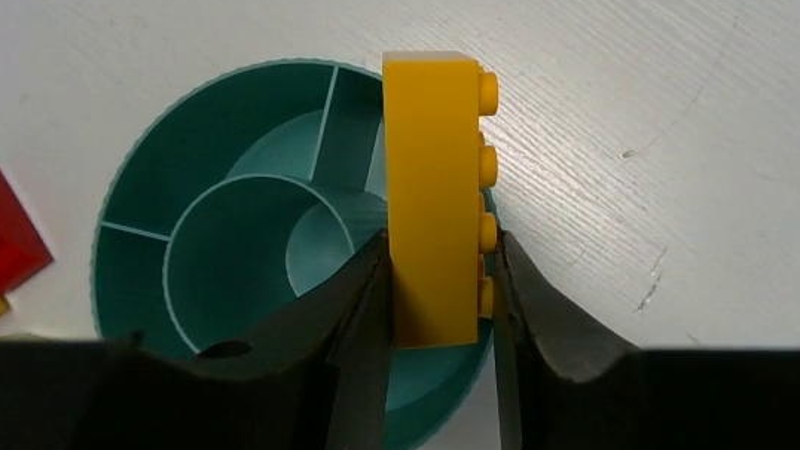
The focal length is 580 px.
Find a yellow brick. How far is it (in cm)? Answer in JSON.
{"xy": [436, 92], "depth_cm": 12.0}
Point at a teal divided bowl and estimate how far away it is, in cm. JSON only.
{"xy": [249, 193], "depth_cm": 19.8}
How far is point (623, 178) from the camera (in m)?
0.287
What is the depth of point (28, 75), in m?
0.318
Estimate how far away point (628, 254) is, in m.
0.284
